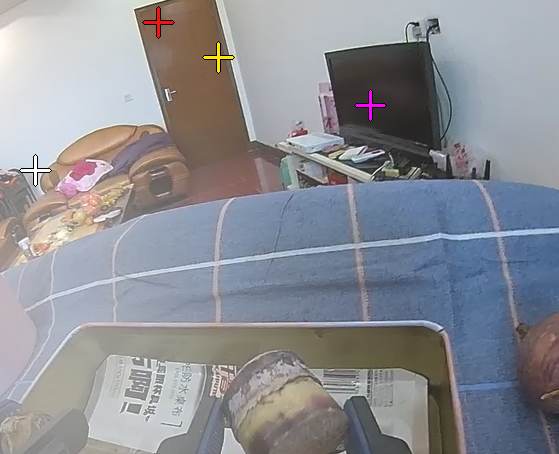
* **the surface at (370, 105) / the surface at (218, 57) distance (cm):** 283
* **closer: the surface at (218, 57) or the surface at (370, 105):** surface at (370, 105)
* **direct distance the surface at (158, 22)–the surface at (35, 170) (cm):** 208
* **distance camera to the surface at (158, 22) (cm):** 352
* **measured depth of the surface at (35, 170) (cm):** 344
